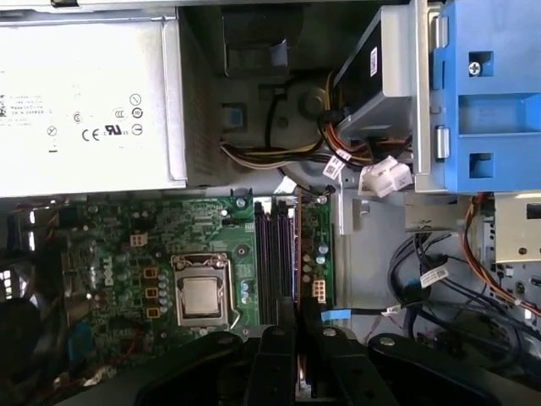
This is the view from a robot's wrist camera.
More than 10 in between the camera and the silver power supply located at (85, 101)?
Nope.
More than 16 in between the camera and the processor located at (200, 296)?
Nope.
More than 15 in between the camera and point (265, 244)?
Nope.
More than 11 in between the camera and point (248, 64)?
Nope.
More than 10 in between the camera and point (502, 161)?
Nope.
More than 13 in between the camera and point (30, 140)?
Nope.
